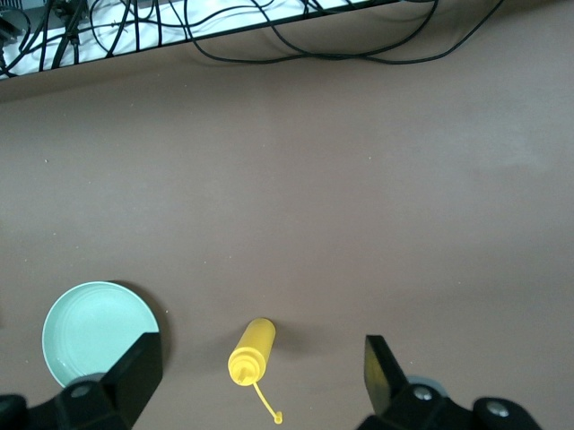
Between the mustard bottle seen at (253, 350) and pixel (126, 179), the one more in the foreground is the mustard bottle seen at (253, 350).
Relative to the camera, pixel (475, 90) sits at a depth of 21.6 inches.
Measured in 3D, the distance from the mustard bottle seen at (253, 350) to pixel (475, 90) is 20.4 inches.
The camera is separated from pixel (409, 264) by 21.8 inches.
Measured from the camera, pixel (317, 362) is 22.2 inches away.
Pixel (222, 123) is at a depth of 22.5 inches.
